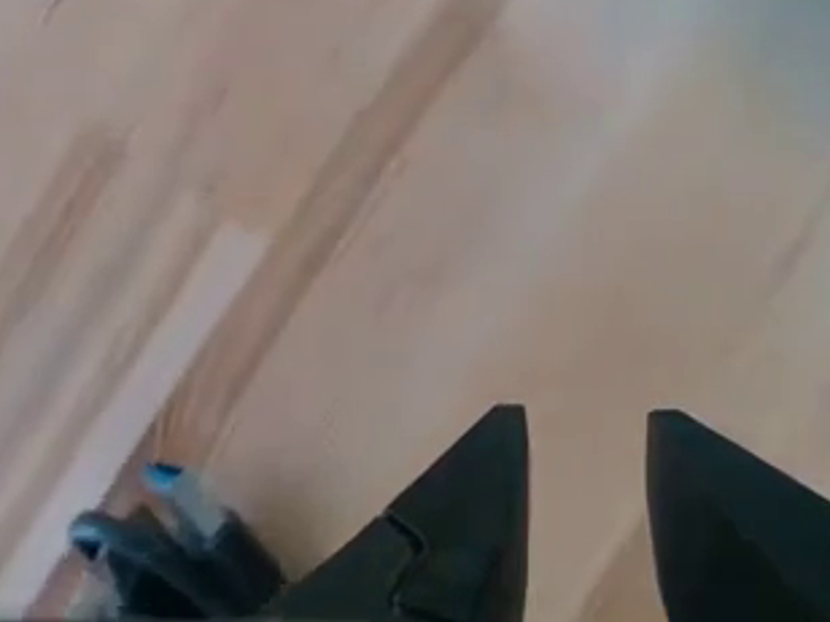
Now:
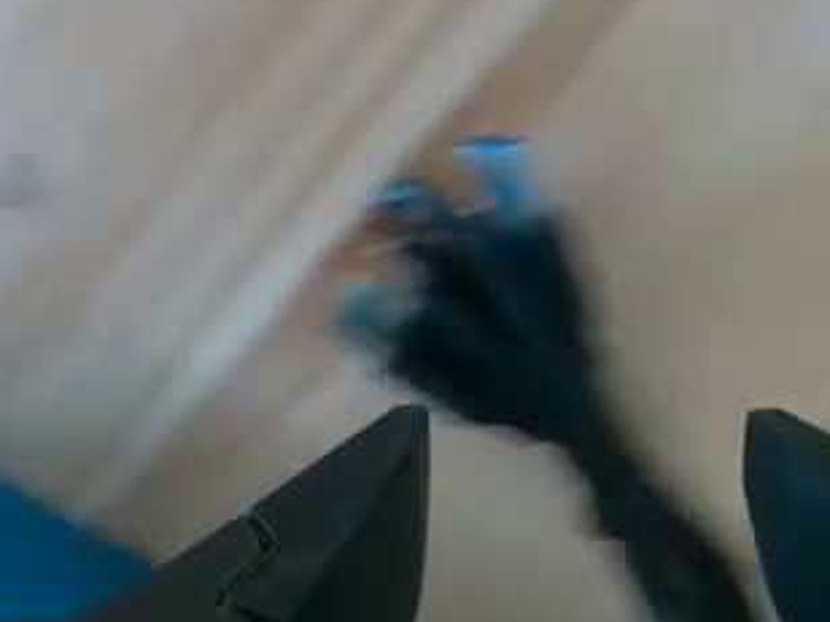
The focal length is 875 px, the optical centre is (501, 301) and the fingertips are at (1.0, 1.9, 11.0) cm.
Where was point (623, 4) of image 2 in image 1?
[291, 308]
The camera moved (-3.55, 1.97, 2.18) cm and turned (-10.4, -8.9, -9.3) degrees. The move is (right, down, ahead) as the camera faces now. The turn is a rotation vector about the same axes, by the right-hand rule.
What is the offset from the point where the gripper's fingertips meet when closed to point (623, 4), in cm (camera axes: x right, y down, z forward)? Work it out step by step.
Match in image 1: (291, 308)
Lens distortion: small
With the camera's turn undone = (291, 308) rotated by (10.4, 8.9, 9.3) degrees = (442, 127)
Parallax in x = 442 - 623 = -181 px
Pixels from centre = 442 - 501 = -59 px
Depth = (focal length × move right - pixels from centre × move ahead) / parallax = (875 × (-3.55) - (-59) × 2.18) / (-181) = (-3106.25 - (-128.62)) / (-181) = -2977.63 / (-181) = 16.5 cm
Right of the camera = (x - centre x) × depth / focal length = (623 - 501) × 16.5 / 875 = 2.3 cm
Down from the camera = (y - centre y) × depth / focal length = (4 - 301) × 16.5 / 875 = -5.6 cm
From the fingertips = (right, down, depth) - fingertips = (2.3, -5.6, 16.5) - (1.0, 1.9, 11.0) = (1.3, -7.5, 5.5) cm
Between the fingers? no
